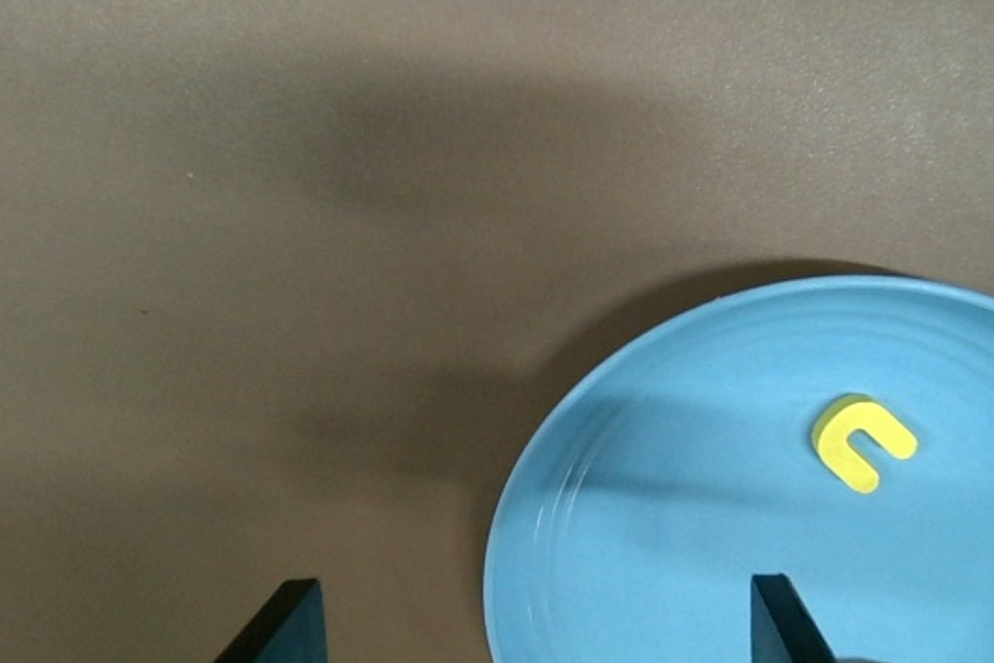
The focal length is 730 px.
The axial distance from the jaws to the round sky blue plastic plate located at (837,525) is 5.2 cm.
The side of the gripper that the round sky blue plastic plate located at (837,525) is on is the right.
